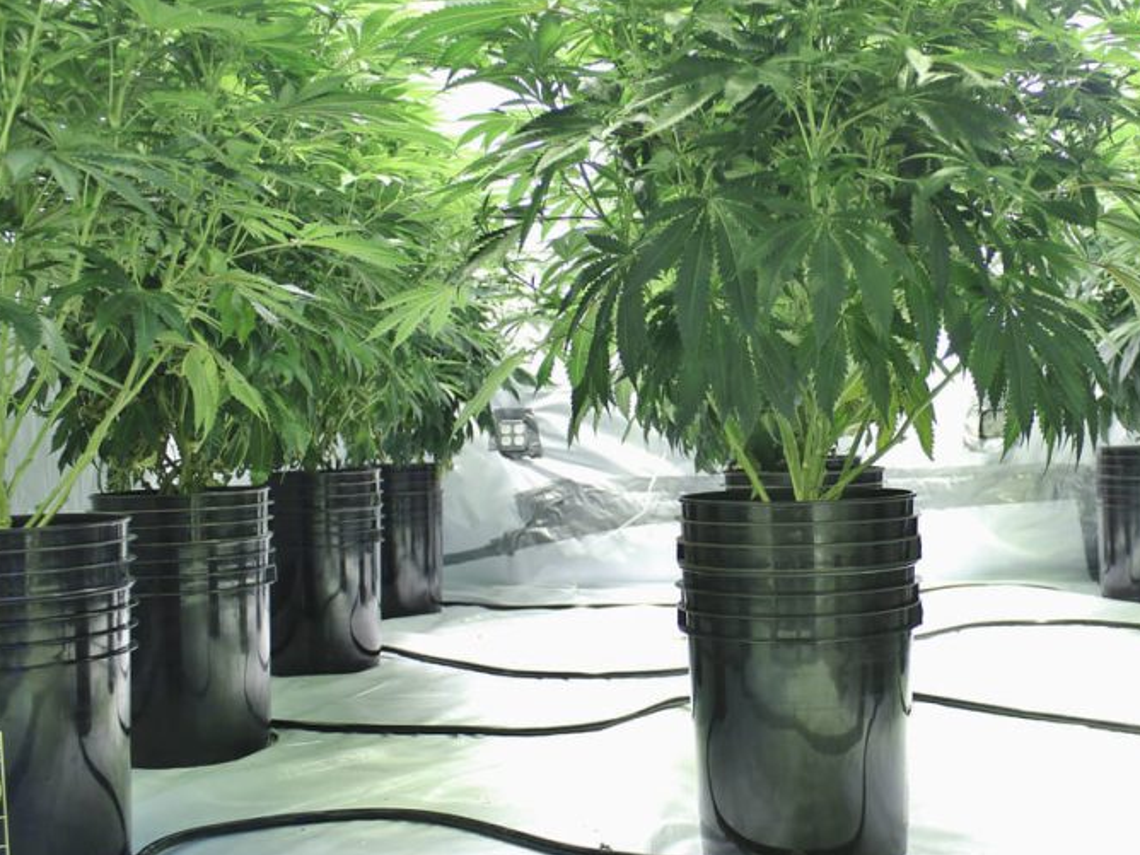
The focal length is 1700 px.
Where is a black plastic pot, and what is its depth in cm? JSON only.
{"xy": [802, 673], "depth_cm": 213.0}
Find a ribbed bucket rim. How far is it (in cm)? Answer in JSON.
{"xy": [804, 507], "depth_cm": 212.6}
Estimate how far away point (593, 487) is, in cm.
533.3
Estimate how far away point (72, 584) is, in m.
2.124
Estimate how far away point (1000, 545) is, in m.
5.282
